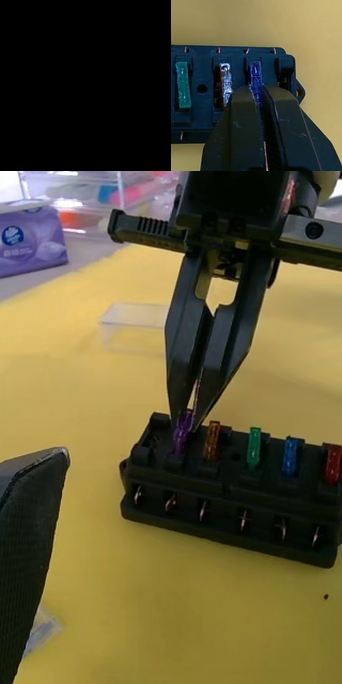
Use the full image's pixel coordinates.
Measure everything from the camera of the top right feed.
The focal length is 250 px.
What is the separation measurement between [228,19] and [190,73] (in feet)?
0.162

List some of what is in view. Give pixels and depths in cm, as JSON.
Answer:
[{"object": "purple fuse", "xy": [255, 74], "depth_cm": 11.5}]

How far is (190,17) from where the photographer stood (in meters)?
0.137

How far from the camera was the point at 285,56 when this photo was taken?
0.124m

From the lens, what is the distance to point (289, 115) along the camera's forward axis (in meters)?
0.073

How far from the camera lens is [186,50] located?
0.118 metres

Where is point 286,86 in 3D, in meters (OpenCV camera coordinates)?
(0.015, 0.001, 0.124)

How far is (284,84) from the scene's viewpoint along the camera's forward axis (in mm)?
124

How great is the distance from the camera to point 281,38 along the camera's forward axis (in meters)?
0.147

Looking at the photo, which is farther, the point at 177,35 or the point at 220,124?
the point at 177,35

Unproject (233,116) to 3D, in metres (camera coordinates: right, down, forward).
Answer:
(-0.007, 0.009, 0.072)

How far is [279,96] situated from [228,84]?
33mm

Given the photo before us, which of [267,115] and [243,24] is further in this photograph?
[243,24]

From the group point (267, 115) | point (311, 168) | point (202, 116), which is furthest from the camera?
point (202, 116)

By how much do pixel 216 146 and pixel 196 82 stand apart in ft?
0.162

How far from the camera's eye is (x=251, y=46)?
5.64 inches

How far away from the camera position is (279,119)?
0.235ft
